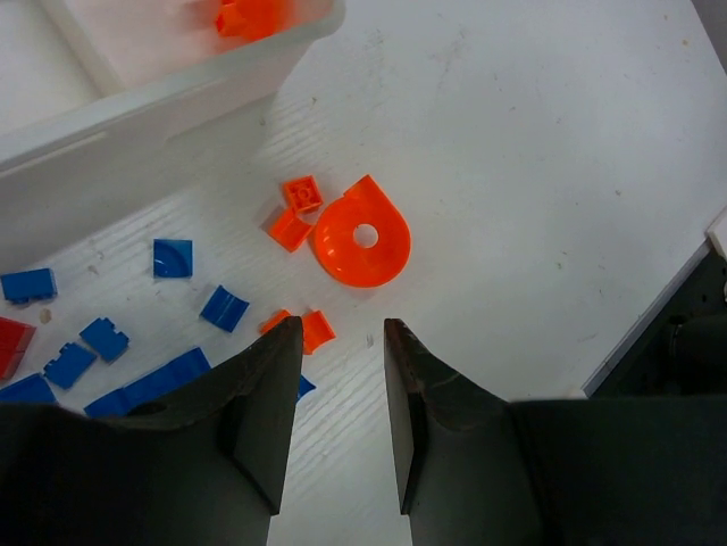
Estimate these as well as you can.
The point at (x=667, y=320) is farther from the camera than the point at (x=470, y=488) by 27.7 centimetres.
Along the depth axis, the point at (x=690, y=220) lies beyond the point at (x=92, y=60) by 17.8 centimetres.
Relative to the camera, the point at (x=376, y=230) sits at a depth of 23.0 centimetres.
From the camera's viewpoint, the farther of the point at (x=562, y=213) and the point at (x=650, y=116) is the point at (x=650, y=116).
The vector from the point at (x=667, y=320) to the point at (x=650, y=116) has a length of 16.8 centimetres.
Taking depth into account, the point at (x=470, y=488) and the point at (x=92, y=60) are 22.2 centimetres apart.
